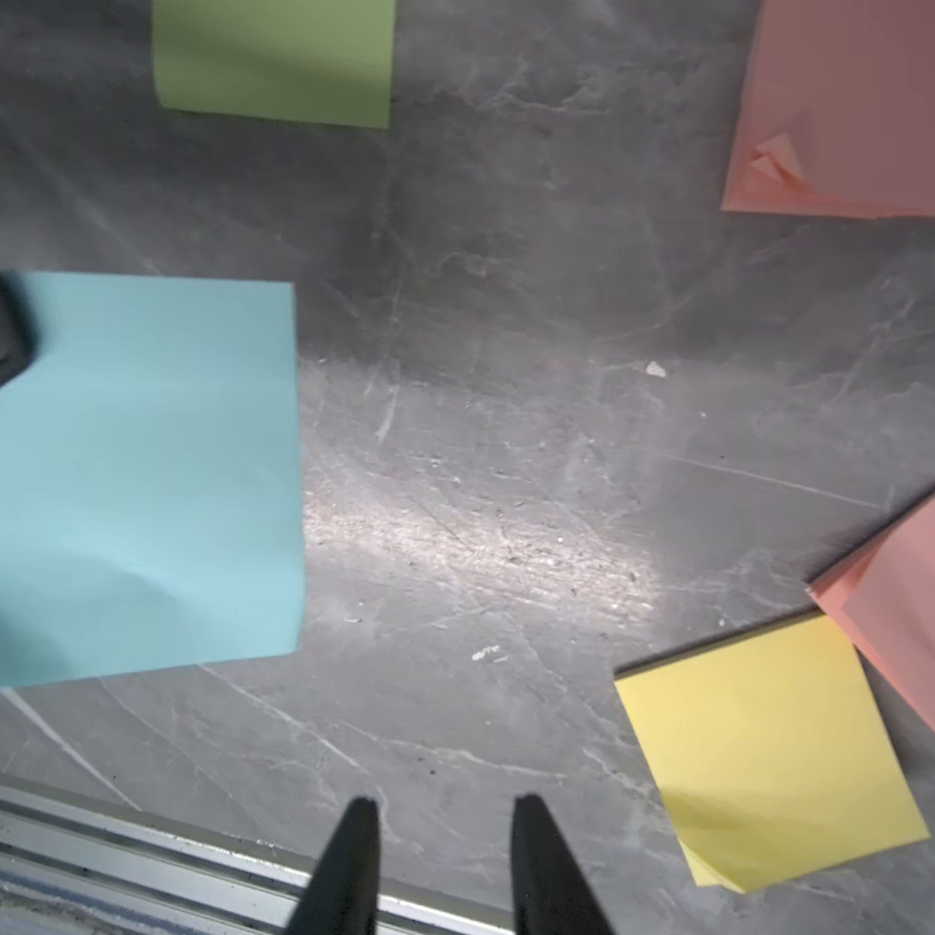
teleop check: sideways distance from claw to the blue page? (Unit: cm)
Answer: left 6.7
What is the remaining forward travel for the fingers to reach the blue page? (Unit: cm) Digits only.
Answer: 3.9
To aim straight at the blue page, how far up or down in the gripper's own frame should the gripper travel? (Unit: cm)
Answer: up 3.5
